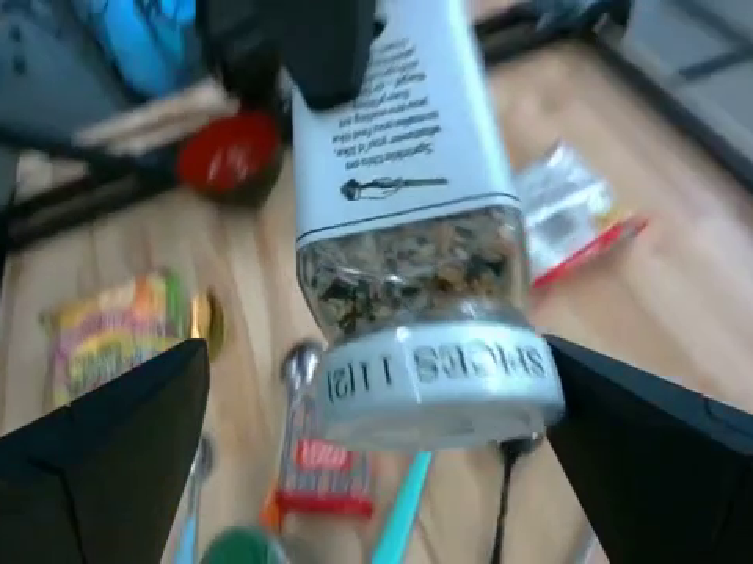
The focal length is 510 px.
Query: The white-lidded spice jar at (436, 378) is the destination. Which way should the spoon at (189, 539) be pushed: left or right?
Result: right
Query: With respect to the white-lidded spice jar at (436, 378), where is the spoon at (189, 539) in depth from the camera: closer or farther?
Result: farther
Query: in the photo, does the white-lidded spice jar at (436, 378) have to go down or up to get to the spoon at (189, 539)?
Result: down
